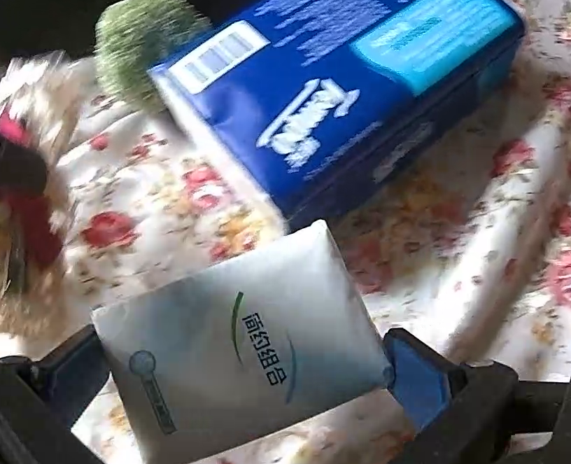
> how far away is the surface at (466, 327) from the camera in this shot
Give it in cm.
about 20.6 centimetres
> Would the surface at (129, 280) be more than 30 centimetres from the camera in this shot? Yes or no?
no
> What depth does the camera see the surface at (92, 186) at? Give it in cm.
about 24.9 centimetres
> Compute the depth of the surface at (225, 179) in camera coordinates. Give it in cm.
about 24.4 centimetres
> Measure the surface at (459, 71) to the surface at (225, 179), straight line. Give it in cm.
about 11.8 centimetres
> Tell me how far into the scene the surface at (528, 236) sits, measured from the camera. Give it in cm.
about 22.3 centimetres
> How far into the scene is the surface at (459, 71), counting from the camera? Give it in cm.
about 21.3 centimetres
